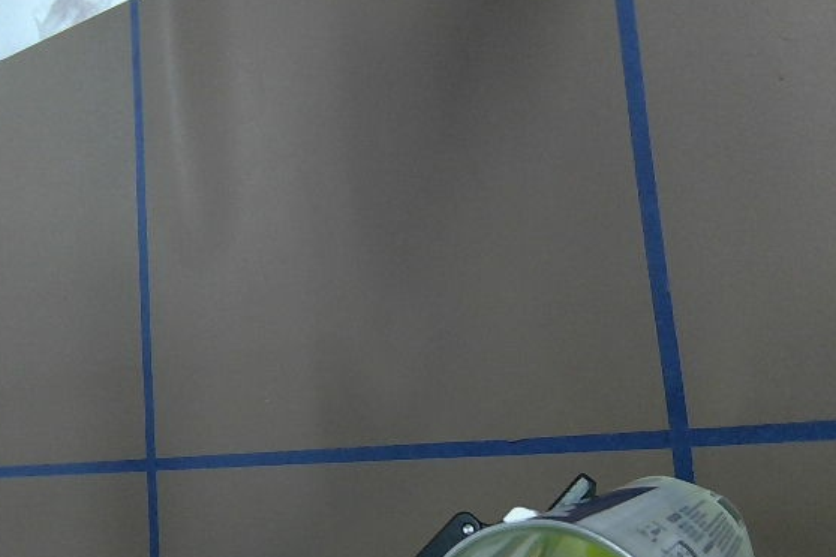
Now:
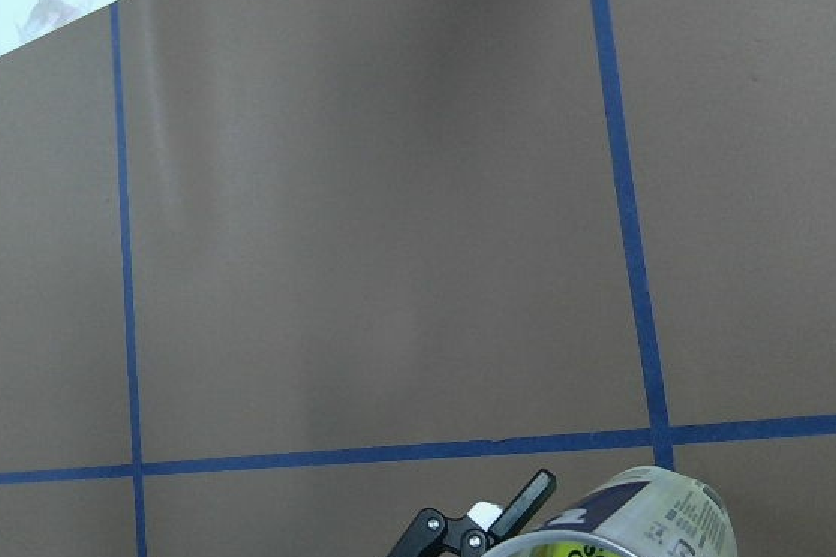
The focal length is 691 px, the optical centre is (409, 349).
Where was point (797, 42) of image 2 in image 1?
[825, 42]
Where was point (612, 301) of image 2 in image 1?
[632, 302]
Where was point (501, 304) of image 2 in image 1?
[519, 304]
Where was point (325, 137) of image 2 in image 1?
[344, 133]
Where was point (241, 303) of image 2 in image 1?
[257, 299]
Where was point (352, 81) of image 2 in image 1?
[372, 78]
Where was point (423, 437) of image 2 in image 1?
[438, 437]
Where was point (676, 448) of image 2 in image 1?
[695, 450]
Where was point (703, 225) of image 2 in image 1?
[726, 226]
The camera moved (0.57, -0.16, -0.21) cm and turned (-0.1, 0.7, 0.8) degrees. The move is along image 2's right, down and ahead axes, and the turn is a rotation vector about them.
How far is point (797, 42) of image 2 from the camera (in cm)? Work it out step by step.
Same point in image 1: (825, 42)
Lens distortion: small
Corrected for the turn = (825, 42) rotated by (0.1, -0.7, -0.8) degrees = (810, 37)
Disparity in x = 810 − 797 = 13 px
Pixels from centre = 810 − 409 = 401 px
Depth = (focal length × move right − pixels from centre × move ahead) / disparity = (691 × 0.57 − 401 × (-0.21)) / 13 = (393.87 − (-84.21)) / 13 = 478.08 / 13 = 36.8 cm
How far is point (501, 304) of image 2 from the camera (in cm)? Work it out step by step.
Same point in image 1: (519, 304)
Lens distortion: small
Corrected for the turn = (519, 304) rotated by (0.1, -0.7, -0.8) degrees = (510, 301)
Disparity in x = 510 − 501 = 9 px, too small to triangulate
Estimated depth ≈ 43.0 cm
